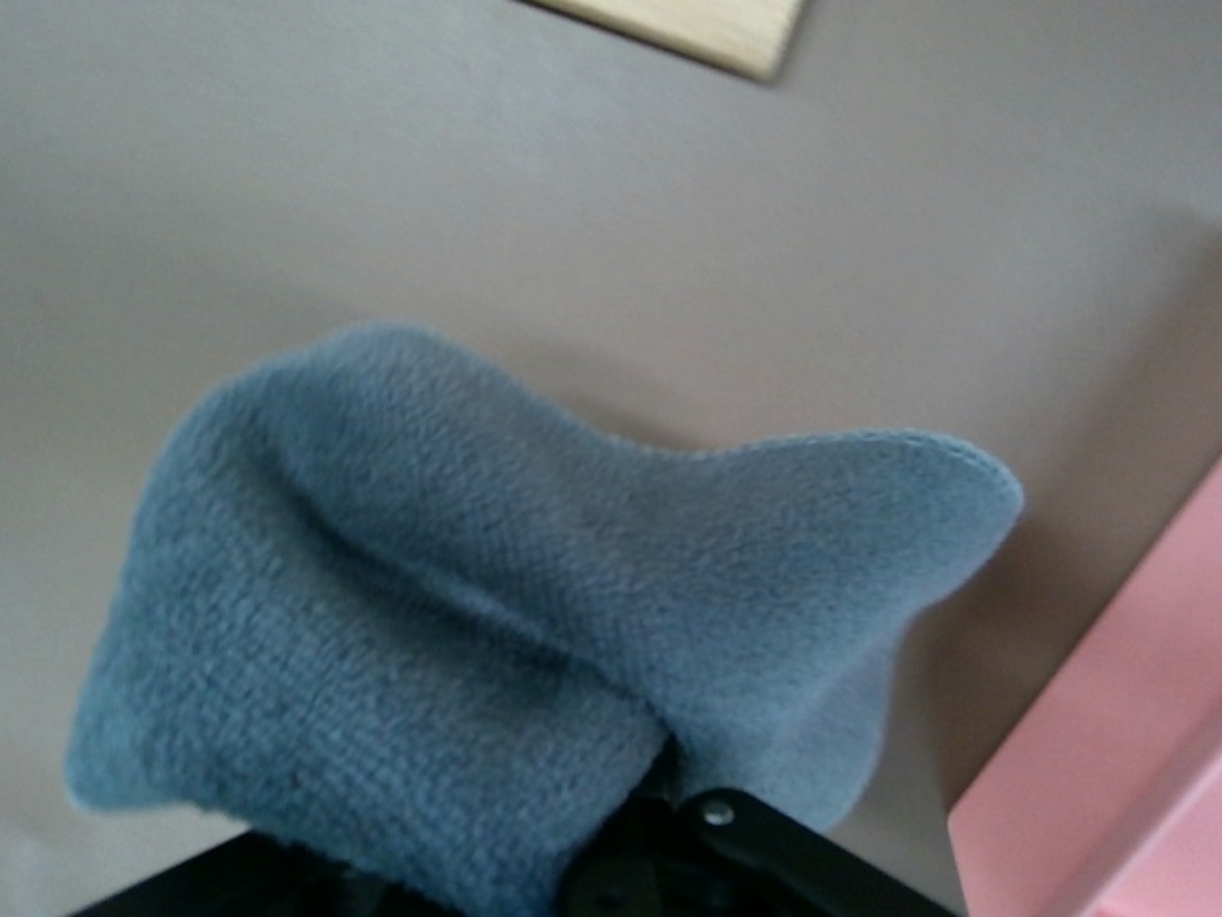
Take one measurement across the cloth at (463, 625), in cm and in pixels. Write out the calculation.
True size ≈ 13.1 cm
Edges: (127, 556), (885, 712)
Size in pixels = √((885 − 127)² + (712 − 556)²) = 774 px
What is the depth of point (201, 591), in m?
0.097
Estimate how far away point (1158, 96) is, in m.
0.272
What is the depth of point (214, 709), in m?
0.091
